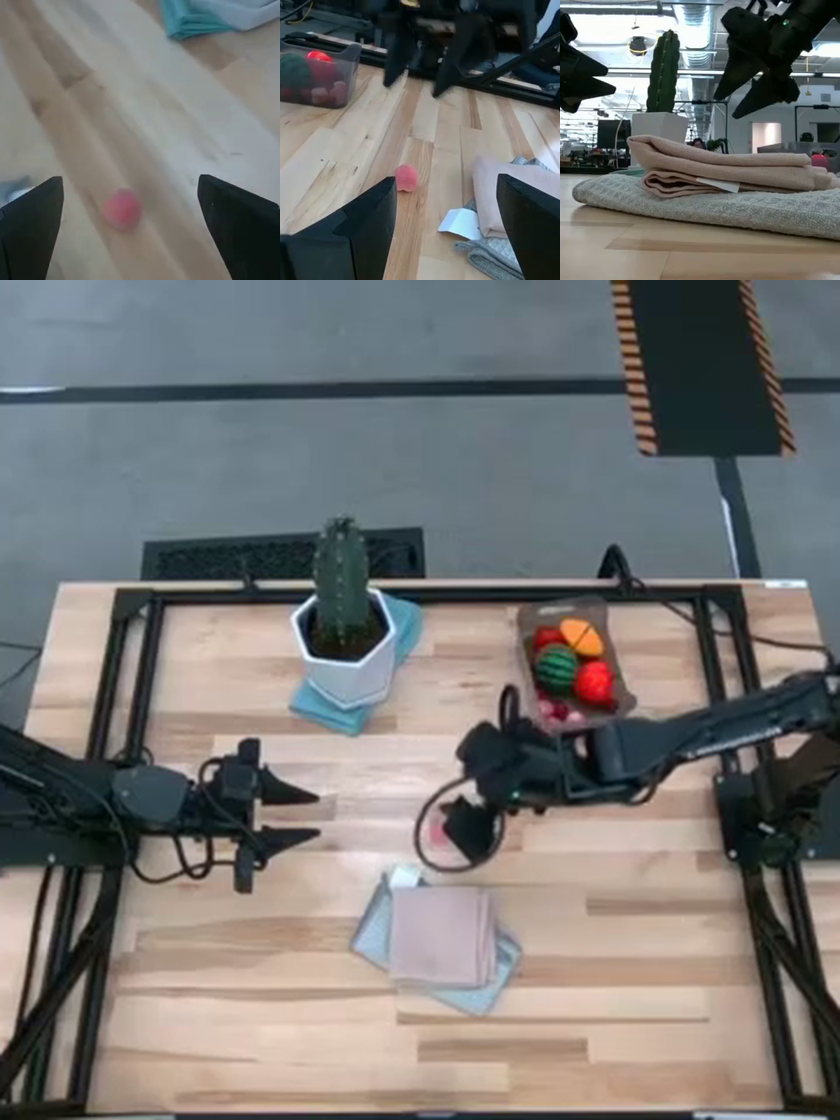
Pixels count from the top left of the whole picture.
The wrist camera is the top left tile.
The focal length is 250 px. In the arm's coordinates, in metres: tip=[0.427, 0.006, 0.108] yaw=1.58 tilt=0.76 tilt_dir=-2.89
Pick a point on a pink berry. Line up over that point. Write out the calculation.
Pink berry: at (121, 208)
Spot straight below the gripper: (150, 213)
Error right in the picture: about -0.022 m
Error up in the picture: about 0.002 m
Picture right, in the arm's axes = (cos(yaw), sin(yaw)) = (cos(1.58), sin(1.58)) = (-0.009, 1.000)
Picture up, in the arm's axes = (-sin(yaw), cos(yaw)) = (-1.000, -0.009)
Move = error right * picture right + error up * picture up = -0.022 * (-0.009, 1.000) + 0.002 * (-1.000, -0.009) = (-0.002, -0.022) m
New position = tip + move = (0.427, 0.006) + (-0.002, -0.022) = (0.425, -0.016) m
Length of the move = sqrt((-0.002)^2 + (-0.022)^2) = 0.022 m
Lined up to begin with (within 0.02 m)? 0.022 >= 0.02, so no
